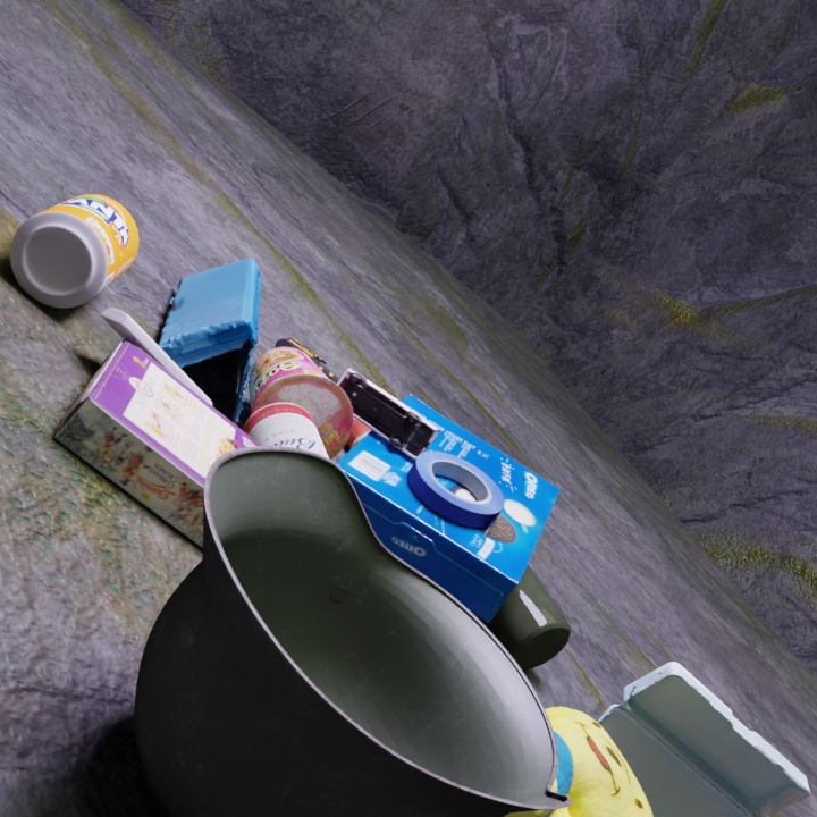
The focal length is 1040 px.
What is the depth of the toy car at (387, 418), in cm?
101.8
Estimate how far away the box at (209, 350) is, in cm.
104.1
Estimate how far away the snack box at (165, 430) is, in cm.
78.0
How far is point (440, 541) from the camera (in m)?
1.005
